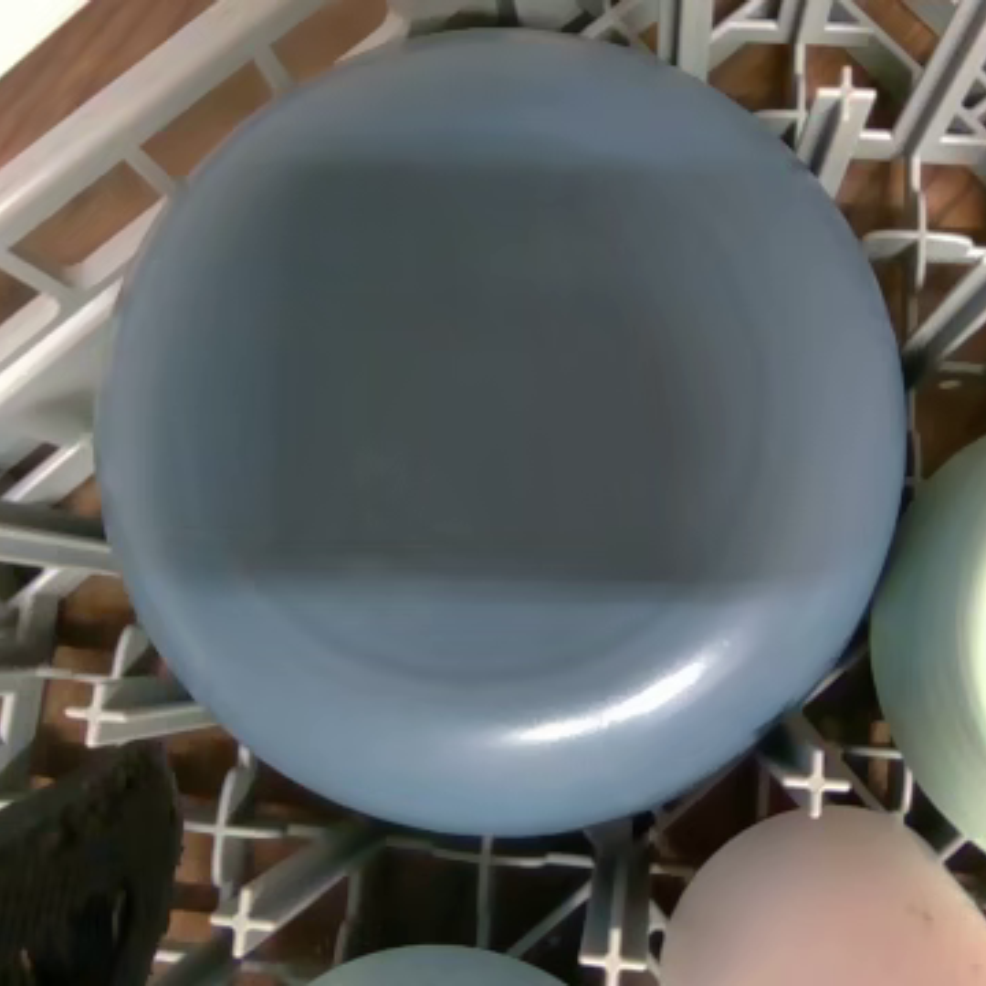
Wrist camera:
(1) In an upside-down mirrored copy of this picture, flipped only top to bottom, which half holds the pink cup: left or right?
Solution: right
(2) Suppose a robot drags the pink cup a little to the right. Relative to the image, is that away from the centre or toward the centre?
Solution: away from the centre
